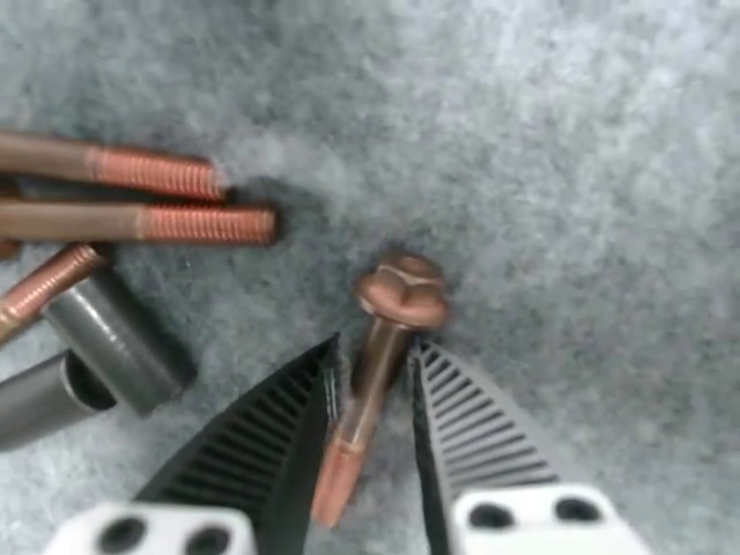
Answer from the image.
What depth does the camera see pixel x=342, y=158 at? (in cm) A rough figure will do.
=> Roughly 11 centimetres.
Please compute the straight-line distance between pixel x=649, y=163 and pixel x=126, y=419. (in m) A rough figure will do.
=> Around 0.14 metres, point to point.
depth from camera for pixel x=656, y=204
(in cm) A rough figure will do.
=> Looks like 10 centimetres.
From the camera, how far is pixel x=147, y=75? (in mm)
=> 112 millimetres or so.
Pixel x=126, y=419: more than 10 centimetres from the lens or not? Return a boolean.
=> true
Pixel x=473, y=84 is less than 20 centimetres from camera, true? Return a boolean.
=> true
